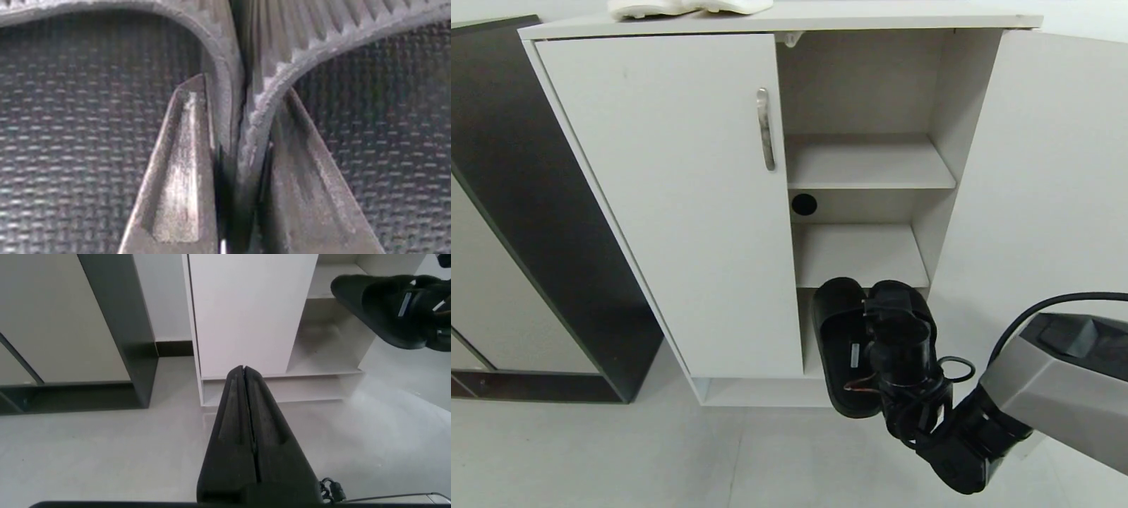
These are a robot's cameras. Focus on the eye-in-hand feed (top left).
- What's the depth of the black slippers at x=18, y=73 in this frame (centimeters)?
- 14.1cm.
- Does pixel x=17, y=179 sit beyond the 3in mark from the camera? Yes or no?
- Yes.
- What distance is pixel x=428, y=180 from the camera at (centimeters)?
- 13.8cm.
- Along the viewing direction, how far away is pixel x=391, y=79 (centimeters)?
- 14.6cm.
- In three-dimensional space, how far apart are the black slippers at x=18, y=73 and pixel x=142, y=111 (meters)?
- 0.039m.
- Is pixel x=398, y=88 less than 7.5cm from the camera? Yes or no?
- No.
